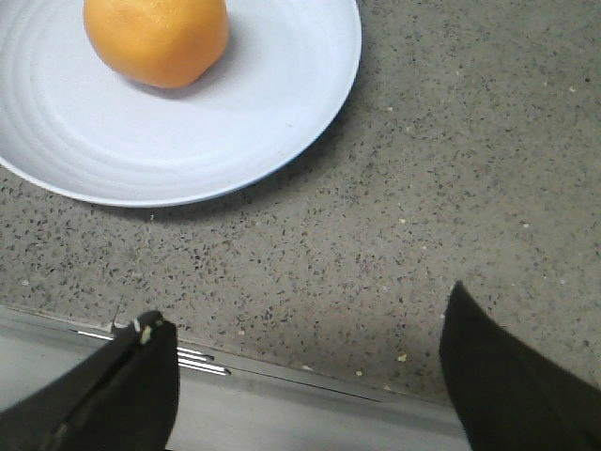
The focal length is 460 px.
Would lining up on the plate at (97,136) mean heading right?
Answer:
No
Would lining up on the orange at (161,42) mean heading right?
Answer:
No
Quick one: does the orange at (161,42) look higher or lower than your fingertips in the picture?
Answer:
Higher
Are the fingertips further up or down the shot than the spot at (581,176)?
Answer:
Down
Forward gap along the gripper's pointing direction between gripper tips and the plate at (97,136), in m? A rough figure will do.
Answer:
~0.16 metres
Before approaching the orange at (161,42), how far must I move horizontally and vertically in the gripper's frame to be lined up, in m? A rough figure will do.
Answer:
Left 0.07 metres, up 0.07 metres
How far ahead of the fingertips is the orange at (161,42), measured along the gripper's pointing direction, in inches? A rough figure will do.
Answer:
~6 inches
